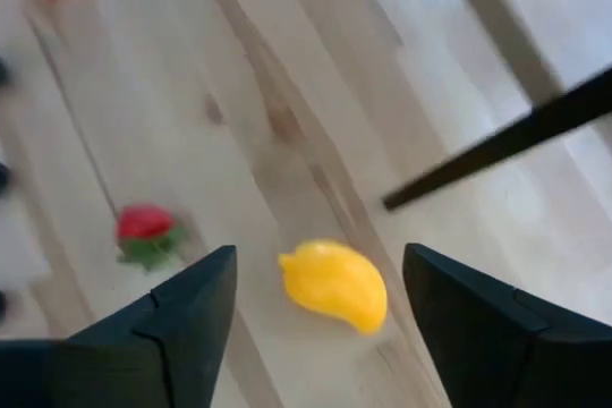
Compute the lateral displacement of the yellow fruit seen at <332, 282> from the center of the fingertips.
right: 1.0 centimeters
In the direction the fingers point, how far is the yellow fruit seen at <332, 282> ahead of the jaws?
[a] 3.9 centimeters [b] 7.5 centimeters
b
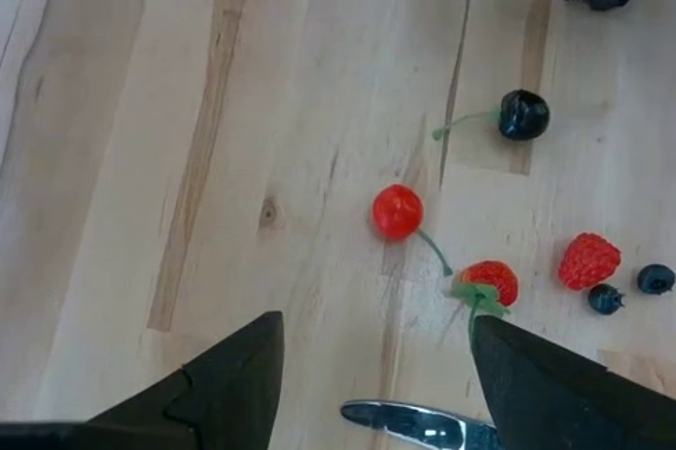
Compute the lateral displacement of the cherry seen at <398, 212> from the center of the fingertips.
right: 1.7 centimeters
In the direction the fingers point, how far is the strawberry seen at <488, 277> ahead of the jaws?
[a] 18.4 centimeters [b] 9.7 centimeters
b
